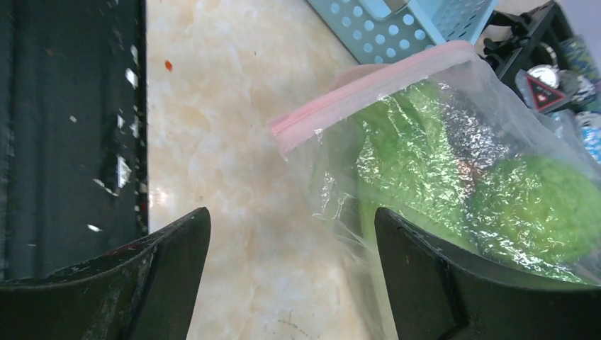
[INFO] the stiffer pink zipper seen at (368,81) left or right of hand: Right.
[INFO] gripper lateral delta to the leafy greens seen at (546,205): 15.6 centimetres to the right.
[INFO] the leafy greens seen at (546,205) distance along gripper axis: 2.4 centimetres.
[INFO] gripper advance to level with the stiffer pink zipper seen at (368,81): 7.0 centimetres.
